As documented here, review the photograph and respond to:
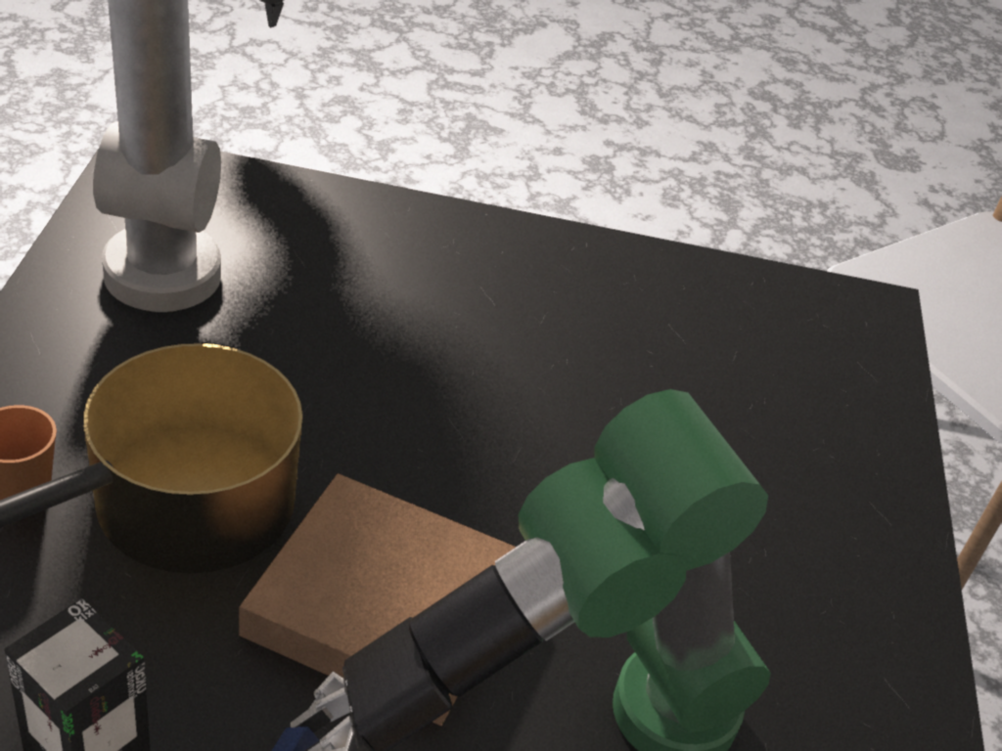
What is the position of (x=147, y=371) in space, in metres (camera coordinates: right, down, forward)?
(-0.349, -0.004, 1.330)

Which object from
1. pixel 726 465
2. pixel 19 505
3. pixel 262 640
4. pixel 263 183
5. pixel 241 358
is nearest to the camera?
pixel 726 465

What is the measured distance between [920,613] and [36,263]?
3.454ft

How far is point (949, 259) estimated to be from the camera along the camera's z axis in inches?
82.06

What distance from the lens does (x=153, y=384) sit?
1346 millimetres

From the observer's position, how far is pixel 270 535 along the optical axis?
4.256ft

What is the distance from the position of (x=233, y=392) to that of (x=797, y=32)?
103.42 inches

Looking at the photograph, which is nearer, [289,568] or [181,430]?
[289,568]

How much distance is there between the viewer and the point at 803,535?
1417mm

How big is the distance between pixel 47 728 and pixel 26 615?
0.253m

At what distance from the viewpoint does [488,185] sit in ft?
9.418

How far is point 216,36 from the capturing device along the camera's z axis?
3.166 meters

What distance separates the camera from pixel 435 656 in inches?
37.25

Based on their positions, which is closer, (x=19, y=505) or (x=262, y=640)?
(x=19, y=505)

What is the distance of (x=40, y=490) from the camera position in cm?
115.8

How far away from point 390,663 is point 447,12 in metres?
2.684

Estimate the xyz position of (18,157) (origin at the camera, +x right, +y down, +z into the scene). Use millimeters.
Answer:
(-973, -439, 2715)
